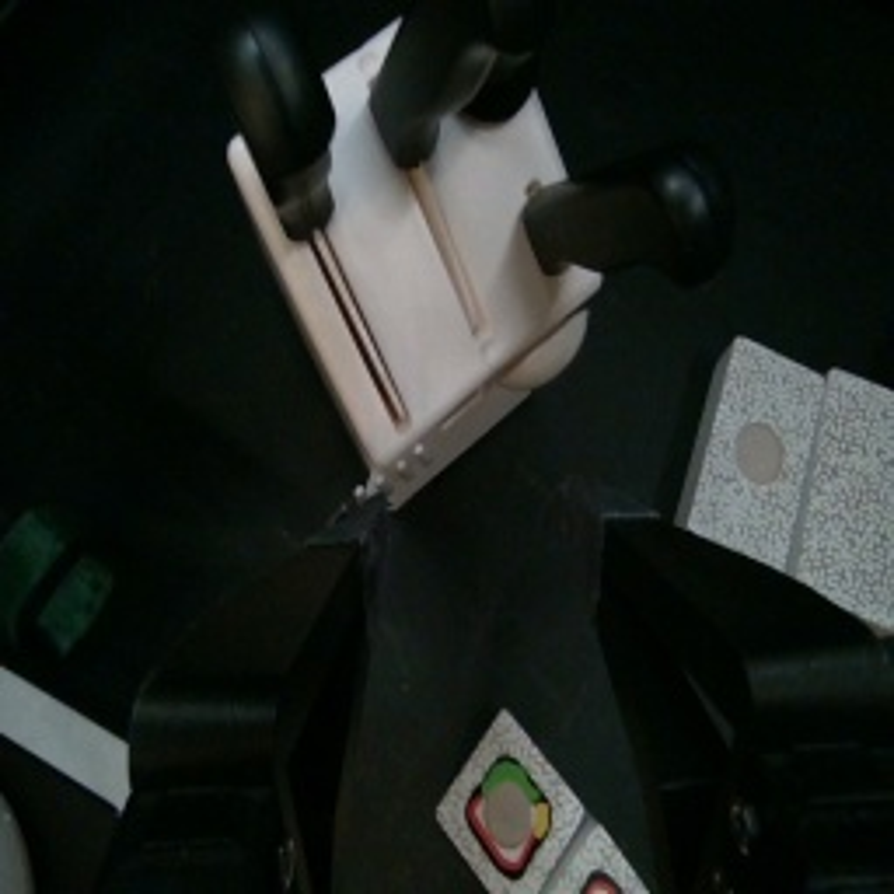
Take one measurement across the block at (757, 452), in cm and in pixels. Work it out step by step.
True size: about 3.9 cm
Opposite edges: (700, 438), (805, 464)
Apparent size = sqrt((805 - 700)^2 + (464 - 438)^2) = 108 px
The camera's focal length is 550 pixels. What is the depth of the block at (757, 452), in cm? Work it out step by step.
Depth = focal length * true size / apparent size = 550 * 3.9 / 108 = 19.9 cm
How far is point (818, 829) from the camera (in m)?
0.065
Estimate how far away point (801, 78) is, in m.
0.275
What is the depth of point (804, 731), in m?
0.071
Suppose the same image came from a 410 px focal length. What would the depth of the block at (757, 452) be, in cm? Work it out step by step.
Depth = focal length * true size / apparent size = 410 * 3.9 / 108 = 14.8 cm
